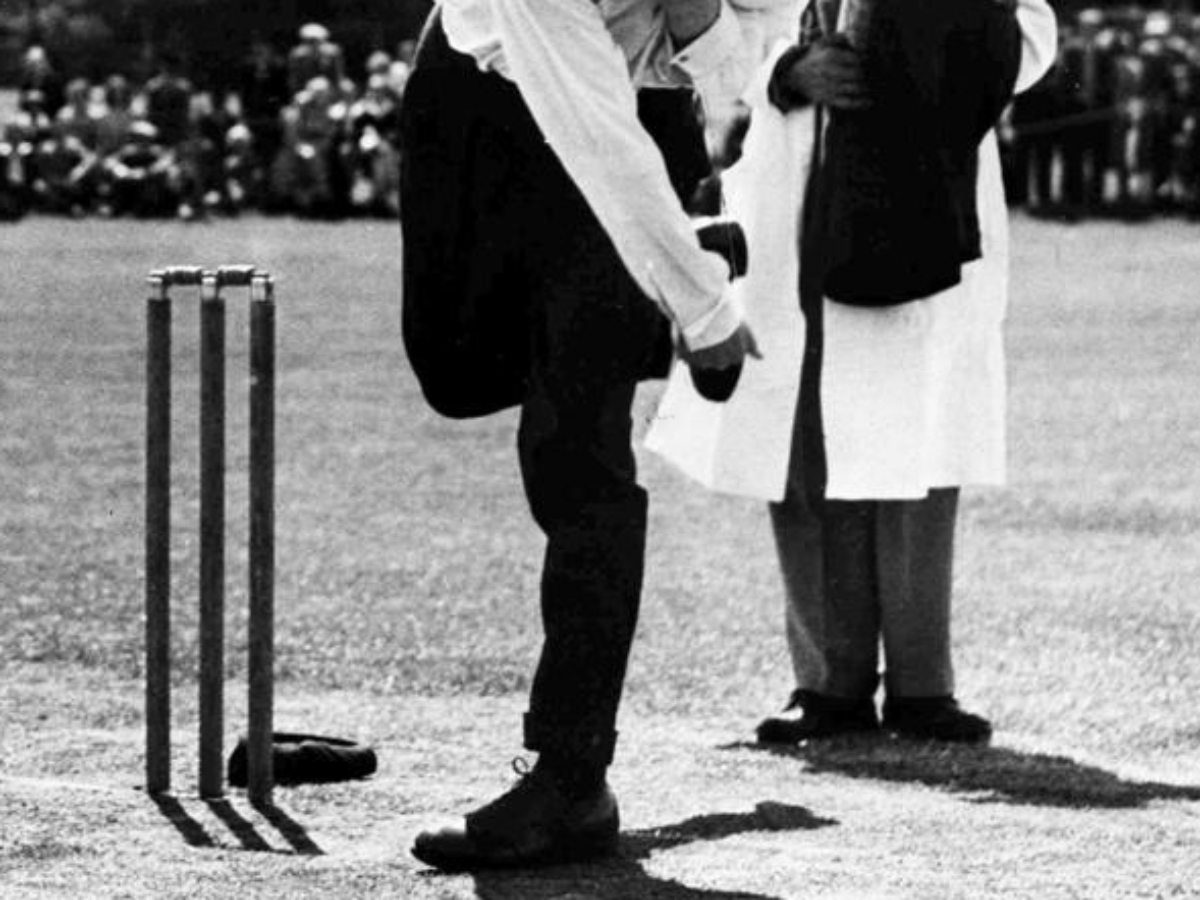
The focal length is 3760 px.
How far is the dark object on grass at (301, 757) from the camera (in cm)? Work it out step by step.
Endpoints: (227, 762), (377, 756)
Real size ~ 28.4 cm
Size in pixels = sqrt((377 - 227)**2 + (762 - 756)**2) = 150 px
Distance = focal length * real size / size in pixels = 3760 * 28.4 / 150 = 711.9 cm
